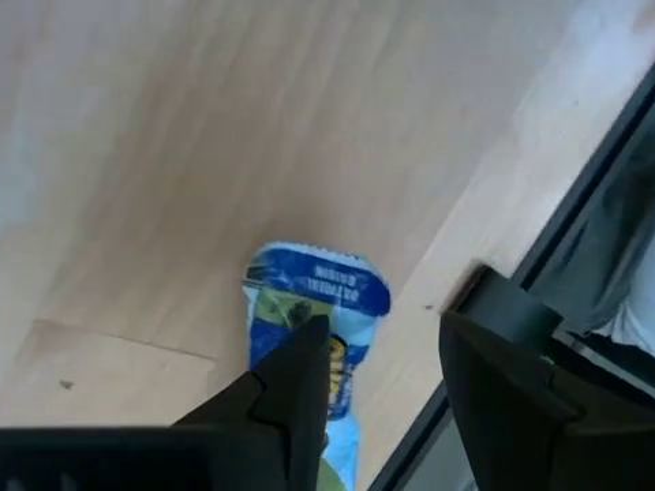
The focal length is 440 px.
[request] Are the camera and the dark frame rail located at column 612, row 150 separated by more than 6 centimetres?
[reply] Yep.
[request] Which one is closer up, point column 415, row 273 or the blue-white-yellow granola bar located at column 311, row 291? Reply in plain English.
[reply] the blue-white-yellow granola bar located at column 311, row 291
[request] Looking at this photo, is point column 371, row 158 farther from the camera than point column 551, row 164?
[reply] Nope.
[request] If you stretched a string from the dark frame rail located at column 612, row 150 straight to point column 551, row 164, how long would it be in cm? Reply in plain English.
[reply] That's roughly 2.8 centimetres.
